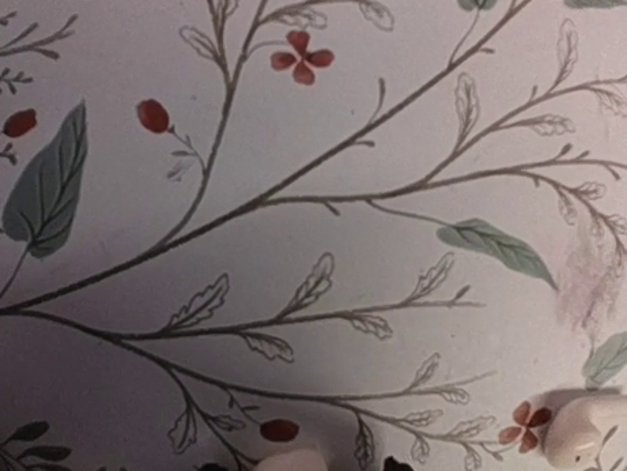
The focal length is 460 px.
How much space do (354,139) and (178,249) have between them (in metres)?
0.042

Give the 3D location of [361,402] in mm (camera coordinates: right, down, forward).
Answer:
(10, 36, 97)

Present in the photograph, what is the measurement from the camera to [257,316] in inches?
3.67

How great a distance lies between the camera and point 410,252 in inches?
3.81

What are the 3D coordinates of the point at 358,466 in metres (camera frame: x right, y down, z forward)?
(0.010, 0.053, 0.097)

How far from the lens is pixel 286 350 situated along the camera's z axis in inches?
3.70

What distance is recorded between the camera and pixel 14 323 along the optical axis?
8.6 centimetres

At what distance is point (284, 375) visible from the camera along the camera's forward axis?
0.094 meters

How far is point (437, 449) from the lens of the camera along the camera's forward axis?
100mm

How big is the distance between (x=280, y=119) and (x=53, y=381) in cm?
7.5

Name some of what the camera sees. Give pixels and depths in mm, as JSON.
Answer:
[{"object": "desk", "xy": [323, 159], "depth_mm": 94}]

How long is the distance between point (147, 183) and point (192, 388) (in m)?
0.044

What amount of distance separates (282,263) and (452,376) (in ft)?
0.153

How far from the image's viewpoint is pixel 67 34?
0.086 metres

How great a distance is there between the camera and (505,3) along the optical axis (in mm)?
98
